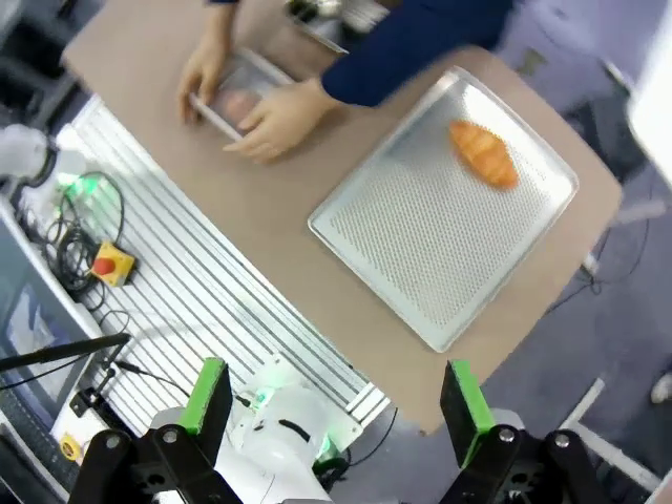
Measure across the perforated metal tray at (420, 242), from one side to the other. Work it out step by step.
Actual size ≈ 30.6 cm
Opposite edges: (381, 144), (513, 268)
Apparent size = √((513 - 381)² + (268 - 144)²) = 181 px
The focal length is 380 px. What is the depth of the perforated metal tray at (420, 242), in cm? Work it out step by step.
Distance from the camera = focal length · actual size / apparent size = 380 · 30.6 / 181 = 64.2 cm
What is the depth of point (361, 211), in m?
0.622
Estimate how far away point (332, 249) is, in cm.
61.3
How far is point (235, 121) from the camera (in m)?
0.604
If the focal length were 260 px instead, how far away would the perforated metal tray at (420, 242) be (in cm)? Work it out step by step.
Distance from the camera = focal length · actual size / apparent size = 260 · 30.6 / 181 = 44.0 cm
